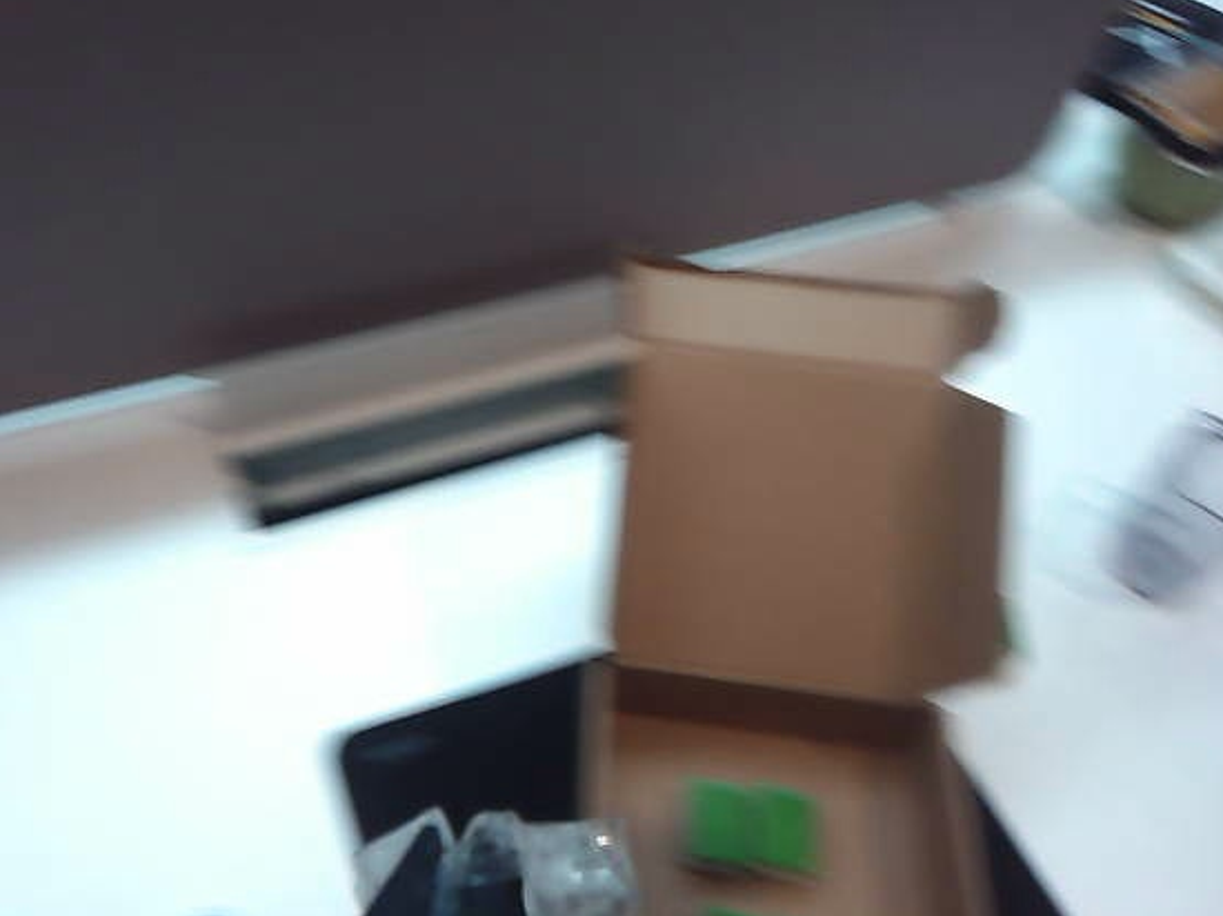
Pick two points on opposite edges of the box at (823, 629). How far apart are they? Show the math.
True size ≈ 20.8 cm
Edges: (614, 629), (996, 630)
Size in pixels = √((996 − 614)² + (630 − 629)²) = 382 px
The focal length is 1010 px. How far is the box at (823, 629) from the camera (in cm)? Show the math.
Distance from the camera = focal length × true size ÷ size in pixels = 1010 × 20.8 ÷ 382 = 55.0 cm
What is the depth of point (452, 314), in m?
0.786
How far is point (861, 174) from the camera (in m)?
0.864
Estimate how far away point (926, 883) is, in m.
0.561
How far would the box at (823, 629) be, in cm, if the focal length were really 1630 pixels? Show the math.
Distance from the camera = focal length × true size ÷ size in pixels = 1630 × 20.8 ÷ 382 = 88.8 cm
